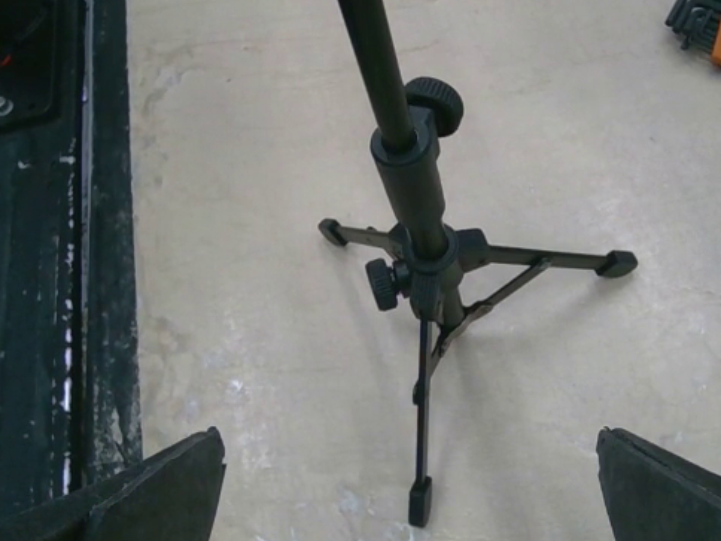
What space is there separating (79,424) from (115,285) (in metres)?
0.08

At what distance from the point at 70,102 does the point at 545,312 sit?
36.0 cm

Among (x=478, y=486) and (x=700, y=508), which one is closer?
(x=700, y=508)

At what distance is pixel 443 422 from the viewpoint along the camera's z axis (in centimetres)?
31.7

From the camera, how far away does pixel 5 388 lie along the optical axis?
0.38 meters

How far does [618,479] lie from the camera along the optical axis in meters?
0.12

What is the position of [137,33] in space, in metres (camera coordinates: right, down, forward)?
(-0.165, -0.177, 0.502)

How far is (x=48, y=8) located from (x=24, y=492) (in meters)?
0.36

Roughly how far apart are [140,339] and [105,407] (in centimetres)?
4.2

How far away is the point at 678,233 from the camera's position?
33.0 centimetres

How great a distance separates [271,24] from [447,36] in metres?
0.13

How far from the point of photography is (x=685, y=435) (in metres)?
0.29

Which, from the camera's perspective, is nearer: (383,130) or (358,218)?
(383,130)

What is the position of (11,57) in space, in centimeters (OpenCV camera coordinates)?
(-25.5, -15.6, 50.0)

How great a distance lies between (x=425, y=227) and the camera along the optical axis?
22.7 centimetres

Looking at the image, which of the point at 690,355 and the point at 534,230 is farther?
the point at 534,230

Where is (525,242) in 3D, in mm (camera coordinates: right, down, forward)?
(91, -15, 349)

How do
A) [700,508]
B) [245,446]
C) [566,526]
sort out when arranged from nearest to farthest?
[700,508] → [566,526] → [245,446]

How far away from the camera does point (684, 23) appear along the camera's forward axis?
370mm

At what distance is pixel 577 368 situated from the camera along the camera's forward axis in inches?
12.28

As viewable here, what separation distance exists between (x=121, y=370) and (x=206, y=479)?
0.26 metres

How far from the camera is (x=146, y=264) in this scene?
0.40m

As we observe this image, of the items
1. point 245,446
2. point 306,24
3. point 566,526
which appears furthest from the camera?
point 306,24
